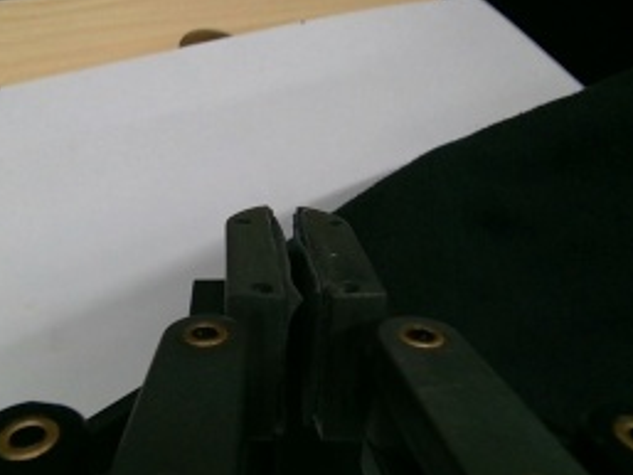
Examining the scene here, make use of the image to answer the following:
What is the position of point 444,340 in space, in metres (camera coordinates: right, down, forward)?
(0.018, 0.014, 0.077)

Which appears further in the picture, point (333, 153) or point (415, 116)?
point (415, 116)

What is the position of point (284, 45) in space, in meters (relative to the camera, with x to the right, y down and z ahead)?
(-0.022, -0.125, 0.350)

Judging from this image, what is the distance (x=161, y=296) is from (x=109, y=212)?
49 millimetres

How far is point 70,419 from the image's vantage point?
0.197 ft

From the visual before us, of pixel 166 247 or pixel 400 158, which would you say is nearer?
pixel 166 247

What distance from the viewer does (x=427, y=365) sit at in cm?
7.2

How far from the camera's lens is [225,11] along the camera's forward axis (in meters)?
0.39

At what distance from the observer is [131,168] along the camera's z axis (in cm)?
25.7

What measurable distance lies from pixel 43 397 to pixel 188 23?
0.28 m

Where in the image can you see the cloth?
[584,257]

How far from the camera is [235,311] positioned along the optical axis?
3.32 inches

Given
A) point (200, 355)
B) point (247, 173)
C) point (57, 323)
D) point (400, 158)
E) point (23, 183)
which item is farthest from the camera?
point (400, 158)

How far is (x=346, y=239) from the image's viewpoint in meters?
0.11

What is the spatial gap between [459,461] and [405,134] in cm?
29.9

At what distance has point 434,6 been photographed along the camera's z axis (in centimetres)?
44.1

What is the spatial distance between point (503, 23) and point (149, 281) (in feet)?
1.25

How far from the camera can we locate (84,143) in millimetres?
256
